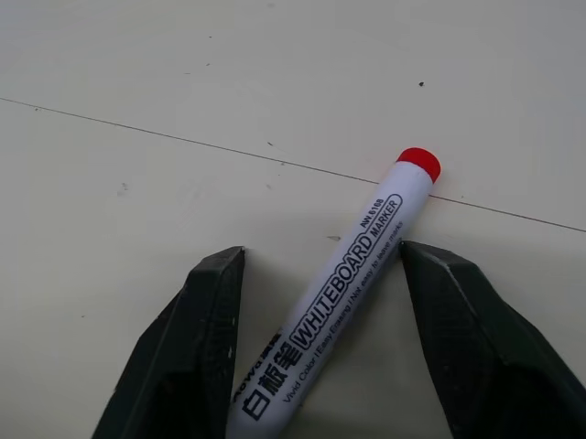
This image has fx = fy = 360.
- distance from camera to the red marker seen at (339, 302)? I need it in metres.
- Roughly 0.091 m from the viewpoint.
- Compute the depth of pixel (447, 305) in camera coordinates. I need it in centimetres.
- Pixel (447, 305) sits about 7.3 cm away.
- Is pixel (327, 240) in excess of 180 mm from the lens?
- No
